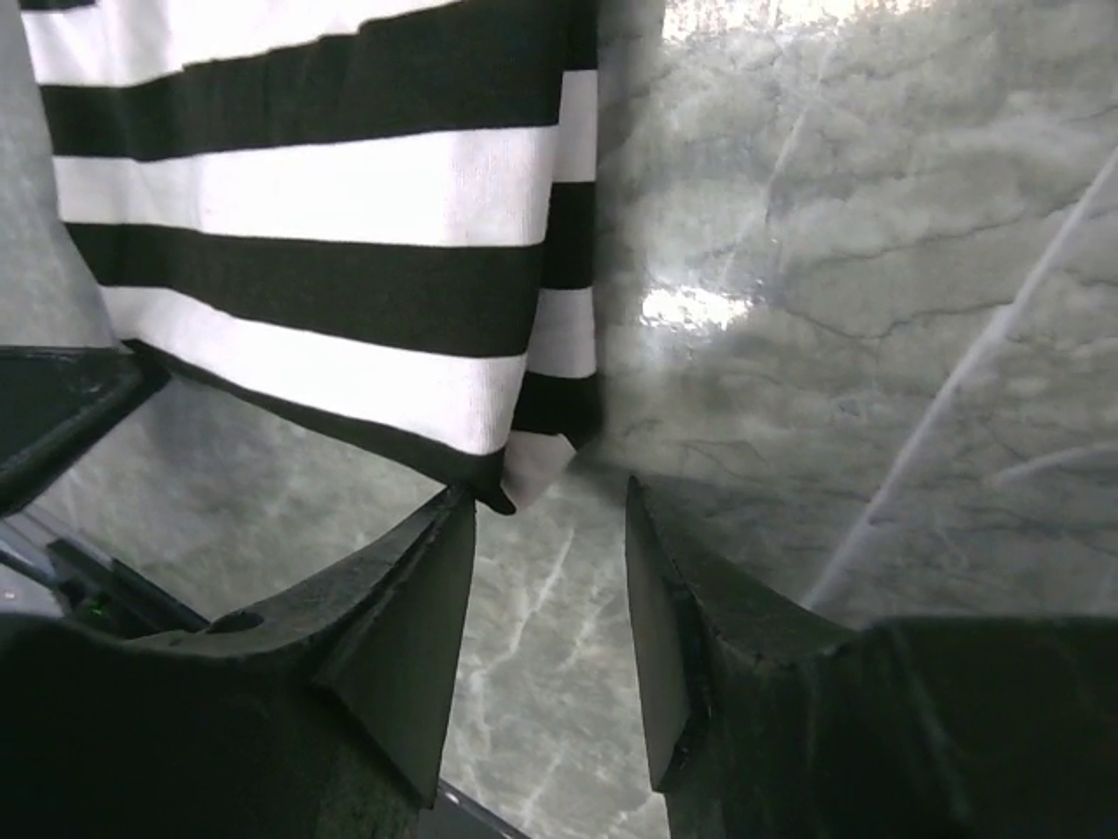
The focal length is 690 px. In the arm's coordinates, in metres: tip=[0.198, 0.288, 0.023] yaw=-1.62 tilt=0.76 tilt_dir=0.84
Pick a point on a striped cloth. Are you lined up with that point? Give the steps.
Striped cloth: at (327, 200)
Spot straight below the gripper: (548, 501)
Error right in the picture ≈ -0.044 m
Error up in the picture ≈ 0.061 m
Picture right, in the arm's axes = (cos(yaw), sin(yaw)) = (cos(-1.62), sin(-1.62)) = (-0.049, -0.999)
Picture up, in the arm's axes = (-sin(yaw), cos(yaw)) = (0.999, -0.049)
Move = error right × picture right + error up × picture up = -0.044 × (-0.049, -0.999) + 0.061 × (0.999, -0.049) = (0.063, 0.041) m
Goal = tip + move = (0.198, 0.288) + (0.063, 0.041) = (0.261, 0.329) m
Length of the move = √(0.063² + 0.041²) = 0.075 m
Lined up (within 0.02 m)? 0.075 ≥ 0.02, so no
